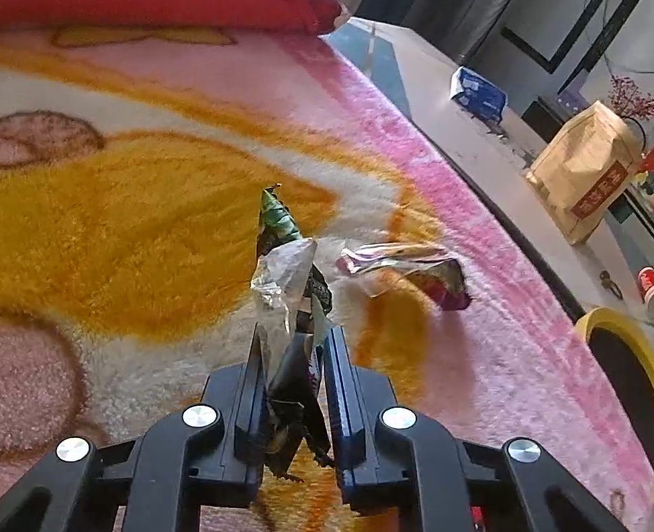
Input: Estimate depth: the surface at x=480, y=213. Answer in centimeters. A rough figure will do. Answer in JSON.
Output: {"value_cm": 32}
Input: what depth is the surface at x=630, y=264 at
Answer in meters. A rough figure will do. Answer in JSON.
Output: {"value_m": 0.89}
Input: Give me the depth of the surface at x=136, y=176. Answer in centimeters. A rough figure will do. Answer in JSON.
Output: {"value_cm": 19}
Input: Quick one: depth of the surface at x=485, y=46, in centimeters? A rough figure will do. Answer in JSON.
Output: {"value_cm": 207}
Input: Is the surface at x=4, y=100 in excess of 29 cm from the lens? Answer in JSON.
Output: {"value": false}
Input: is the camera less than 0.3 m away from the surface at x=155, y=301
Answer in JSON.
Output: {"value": true}
